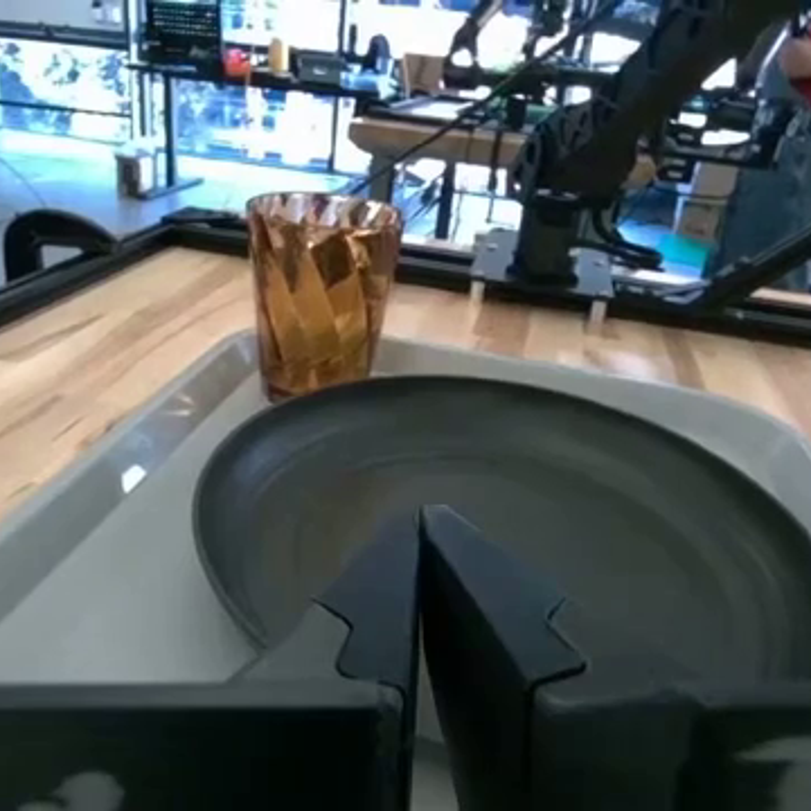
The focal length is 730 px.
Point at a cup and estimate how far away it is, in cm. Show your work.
Position in the image: (321, 287)
Edge pixels: (255, 296), (388, 296)
Span in the image = 388 - 255 = 133 px
Actual span ≈ 7.9 cm
Depth = focal length × actual span / span in the image = 730 × 7.9 / 133 = 43.4 cm
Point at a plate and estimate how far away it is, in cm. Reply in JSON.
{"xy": [566, 508], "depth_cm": 34.9}
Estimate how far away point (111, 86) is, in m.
4.344
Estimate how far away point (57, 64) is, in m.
4.345
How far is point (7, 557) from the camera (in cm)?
28.0
